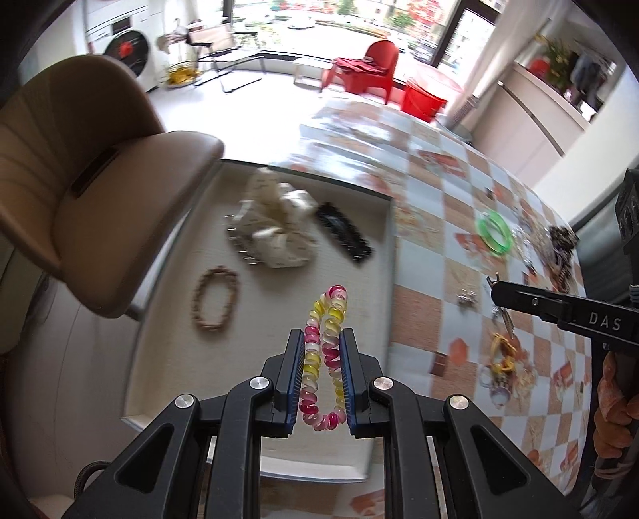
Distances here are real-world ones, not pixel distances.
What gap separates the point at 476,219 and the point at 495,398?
0.902 feet

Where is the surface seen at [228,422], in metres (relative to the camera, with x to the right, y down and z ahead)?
(-0.027, 0.043, 0.058)

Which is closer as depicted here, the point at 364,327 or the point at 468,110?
the point at 364,327

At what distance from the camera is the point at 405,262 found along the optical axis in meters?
0.278

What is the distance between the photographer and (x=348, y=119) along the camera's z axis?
385 millimetres

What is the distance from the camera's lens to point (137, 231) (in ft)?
1.173

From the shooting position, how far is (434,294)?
267mm

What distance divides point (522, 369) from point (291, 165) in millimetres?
438

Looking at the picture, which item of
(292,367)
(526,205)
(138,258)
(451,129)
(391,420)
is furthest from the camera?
(451,129)

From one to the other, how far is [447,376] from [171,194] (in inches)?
21.36

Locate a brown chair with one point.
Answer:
(80, 191)

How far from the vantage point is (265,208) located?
241 millimetres

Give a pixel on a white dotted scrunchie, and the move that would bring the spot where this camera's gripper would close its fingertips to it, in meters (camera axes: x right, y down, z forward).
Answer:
(276,223), offset (-0.046, -0.084, 0.110)

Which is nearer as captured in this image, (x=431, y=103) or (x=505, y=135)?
(x=505, y=135)

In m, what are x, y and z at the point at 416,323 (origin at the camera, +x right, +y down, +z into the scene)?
(0.101, 0.054, 0.248)

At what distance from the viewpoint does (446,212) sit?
13.06 inches

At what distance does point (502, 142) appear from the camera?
3.470 ft

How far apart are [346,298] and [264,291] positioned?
4.46 inches

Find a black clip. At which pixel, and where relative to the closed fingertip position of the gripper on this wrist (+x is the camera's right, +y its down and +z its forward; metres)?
[344,231], offset (0.024, -0.080, 0.135)

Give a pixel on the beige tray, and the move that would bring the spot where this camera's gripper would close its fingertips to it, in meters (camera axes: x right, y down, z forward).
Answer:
(168, 343), offset (-0.143, 0.031, 0.060)

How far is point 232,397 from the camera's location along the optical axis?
0.226 feet

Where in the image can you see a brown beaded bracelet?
(214, 303)
